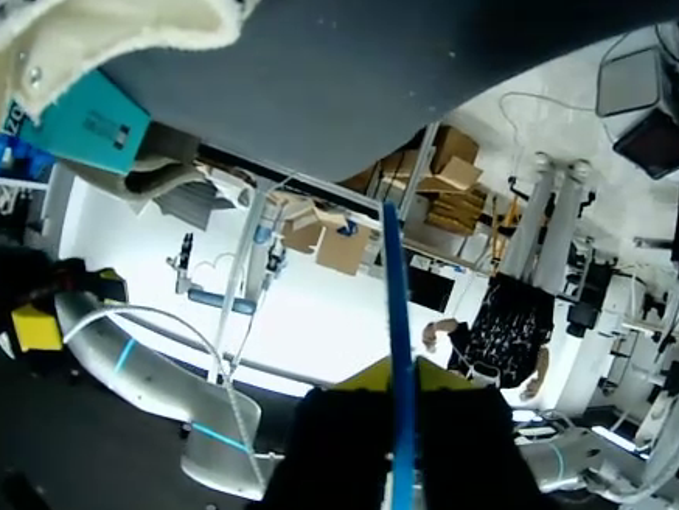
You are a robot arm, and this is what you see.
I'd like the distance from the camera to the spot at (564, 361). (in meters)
3.470 meters from the camera.
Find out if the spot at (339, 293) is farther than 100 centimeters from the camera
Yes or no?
Yes
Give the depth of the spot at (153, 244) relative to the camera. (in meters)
About 3.113 meters from the camera.
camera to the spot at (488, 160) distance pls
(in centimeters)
About 203.3 centimeters from the camera.
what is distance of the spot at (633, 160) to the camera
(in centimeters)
It's about 63.7 centimeters away.
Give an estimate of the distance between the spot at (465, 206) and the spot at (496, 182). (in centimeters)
46.7 centimeters
